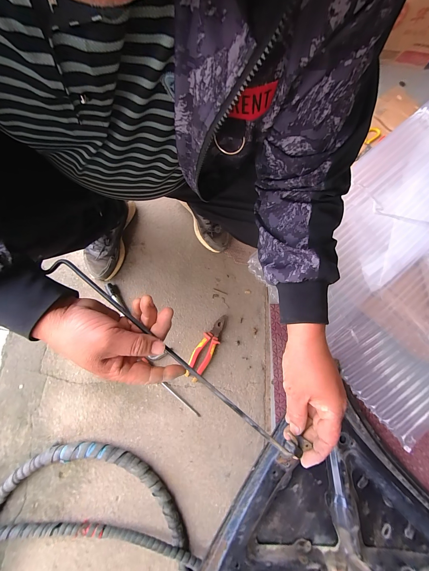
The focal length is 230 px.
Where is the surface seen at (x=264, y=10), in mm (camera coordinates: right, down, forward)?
(28, -157, 129)

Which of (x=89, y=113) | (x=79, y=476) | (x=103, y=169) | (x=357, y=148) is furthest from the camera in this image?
(x=79, y=476)

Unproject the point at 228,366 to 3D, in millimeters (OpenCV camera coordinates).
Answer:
(44, 251, 702)

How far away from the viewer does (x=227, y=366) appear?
70.2 centimetres

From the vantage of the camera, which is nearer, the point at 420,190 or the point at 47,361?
the point at 47,361

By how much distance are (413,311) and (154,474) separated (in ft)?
2.73

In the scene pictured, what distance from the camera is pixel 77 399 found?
0.63 meters

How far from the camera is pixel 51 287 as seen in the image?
261 mm

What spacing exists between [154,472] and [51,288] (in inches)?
23.24

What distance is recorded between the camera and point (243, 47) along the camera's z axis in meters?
0.14

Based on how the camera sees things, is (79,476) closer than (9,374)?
Yes

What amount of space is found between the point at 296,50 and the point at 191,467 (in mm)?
828

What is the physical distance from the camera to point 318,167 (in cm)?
27.4

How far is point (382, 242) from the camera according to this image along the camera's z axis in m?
0.69

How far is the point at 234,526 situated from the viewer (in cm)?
49.1

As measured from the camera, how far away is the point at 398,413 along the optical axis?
0.58 m

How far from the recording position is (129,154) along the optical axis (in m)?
0.28

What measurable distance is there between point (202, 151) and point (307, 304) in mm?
221

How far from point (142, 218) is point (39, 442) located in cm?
71.8

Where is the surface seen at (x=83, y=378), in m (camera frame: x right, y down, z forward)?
(-0.377, 0.267, 0.653)

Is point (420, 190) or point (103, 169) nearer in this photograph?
point (103, 169)

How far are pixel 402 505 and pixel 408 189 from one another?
3.099 ft

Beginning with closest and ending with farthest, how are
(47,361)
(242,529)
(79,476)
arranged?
(242,529)
(79,476)
(47,361)
